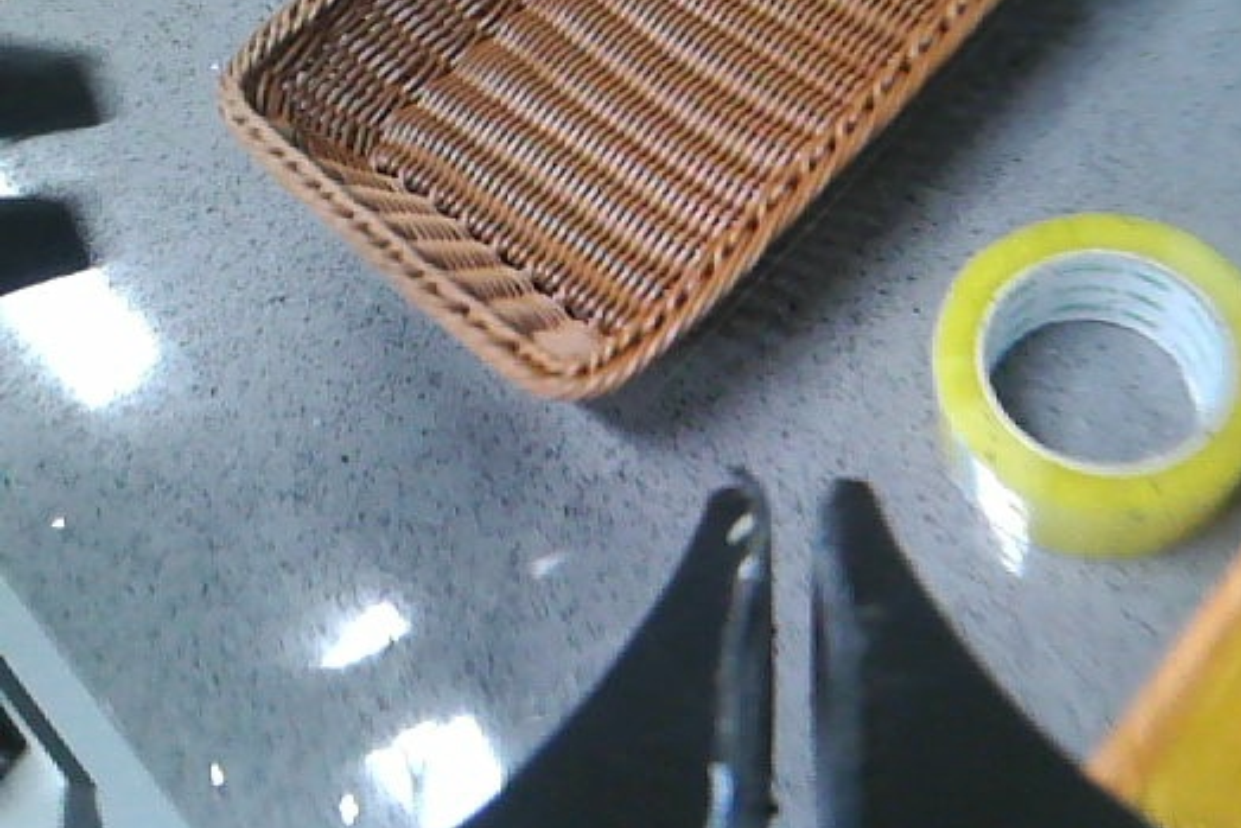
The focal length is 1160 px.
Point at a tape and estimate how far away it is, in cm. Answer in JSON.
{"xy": [1116, 269], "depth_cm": 41.2}
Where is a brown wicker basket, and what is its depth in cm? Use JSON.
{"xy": [573, 88], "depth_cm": 52.5}
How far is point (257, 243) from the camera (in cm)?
52.6
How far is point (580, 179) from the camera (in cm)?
49.8
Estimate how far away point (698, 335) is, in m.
0.464
